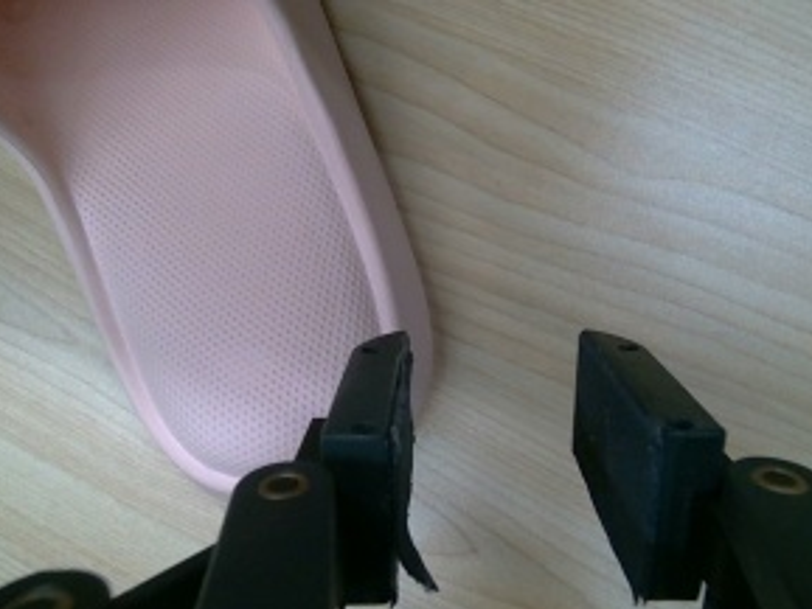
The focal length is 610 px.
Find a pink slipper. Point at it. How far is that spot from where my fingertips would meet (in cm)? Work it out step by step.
Where the fingertips would meet: at (491, 372), depth ~ 11.2 cm
Pink slipper: at (172, 113), depth ~ 16.8 cm
Ahead = object depth - fingertip depth = 16.8 - 11.2 = 5.6 cm
Right of the fingertips ~ -8.3 cm
Down from the fingertips ~ -6.8 cm
Total distance = sqrt(ahead**2 + right**2 + down**2) = sqrt(5.6**2 + (-8.3)**2 + (-6.8)**2) = 12.1 cm
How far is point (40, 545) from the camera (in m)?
0.19
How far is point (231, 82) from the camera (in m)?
0.17
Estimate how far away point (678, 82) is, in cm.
18.3
